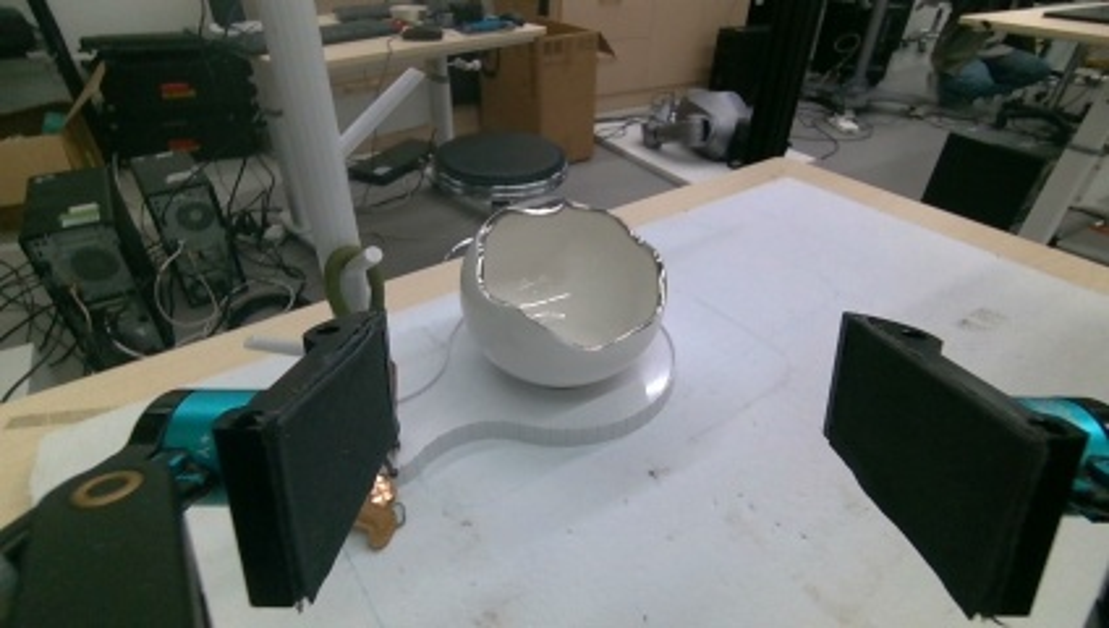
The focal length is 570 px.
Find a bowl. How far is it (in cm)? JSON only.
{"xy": [563, 276], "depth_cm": 41.7}
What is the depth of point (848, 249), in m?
0.586
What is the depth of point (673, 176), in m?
2.404
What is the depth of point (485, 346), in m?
0.356
